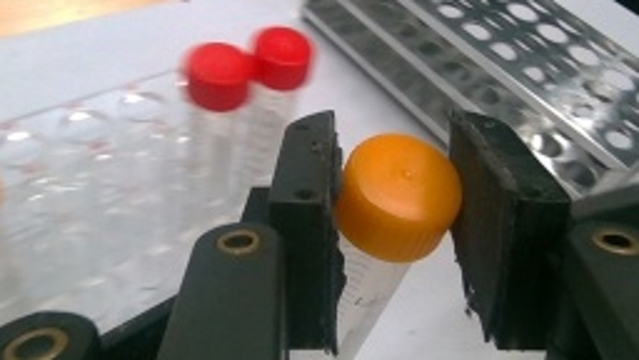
(1) Would a gripper moving from the orange-capped tube seen at (400,188) to the red cap seen at (283,43) need to go leftward in the frame?
Solution: yes
(2) In standard pixel coordinates, does the red cap seen at (283,43) have a smaller x-coordinate than the orange-capped tube seen at (400,188)?
Solution: yes
